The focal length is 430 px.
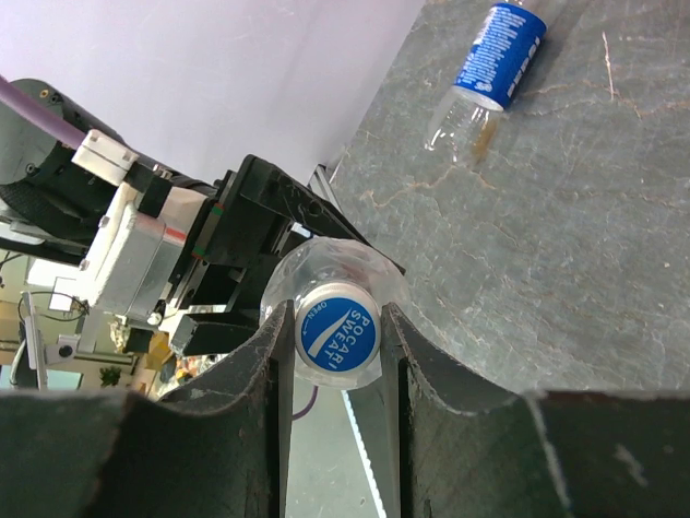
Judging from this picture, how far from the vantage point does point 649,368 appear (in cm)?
26.0

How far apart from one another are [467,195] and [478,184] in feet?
0.053

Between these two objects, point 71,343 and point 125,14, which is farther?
point 71,343

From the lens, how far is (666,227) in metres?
0.271

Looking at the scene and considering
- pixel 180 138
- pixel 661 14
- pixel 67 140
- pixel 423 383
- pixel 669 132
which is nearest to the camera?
pixel 423 383

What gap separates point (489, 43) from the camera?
38.0cm

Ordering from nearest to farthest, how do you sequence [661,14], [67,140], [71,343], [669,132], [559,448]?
[559,448] < [67,140] < [669,132] < [661,14] < [71,343]

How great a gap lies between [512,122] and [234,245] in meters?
0.308

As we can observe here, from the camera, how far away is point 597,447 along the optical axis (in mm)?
32

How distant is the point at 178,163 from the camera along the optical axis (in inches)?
29.21

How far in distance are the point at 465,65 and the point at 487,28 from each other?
0.034 m

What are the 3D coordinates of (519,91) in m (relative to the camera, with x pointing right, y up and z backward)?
(0.169, 0.162, -0.413)

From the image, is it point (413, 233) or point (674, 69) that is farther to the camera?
point (413, 233)

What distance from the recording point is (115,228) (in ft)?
0.556

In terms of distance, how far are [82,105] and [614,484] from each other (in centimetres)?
79.5

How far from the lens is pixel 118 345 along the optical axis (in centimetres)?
539.5

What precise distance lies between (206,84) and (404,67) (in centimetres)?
31.4

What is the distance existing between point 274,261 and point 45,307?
15.541 ft

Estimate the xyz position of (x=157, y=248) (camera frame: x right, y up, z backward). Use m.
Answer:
(-0.075, 0.004, -0.171)

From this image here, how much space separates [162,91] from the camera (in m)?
0.671

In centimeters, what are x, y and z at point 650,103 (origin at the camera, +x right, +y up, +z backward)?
(21.6, 11.0, -30.0)

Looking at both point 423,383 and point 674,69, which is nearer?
point 423,383

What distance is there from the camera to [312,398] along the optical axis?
2.84 inches
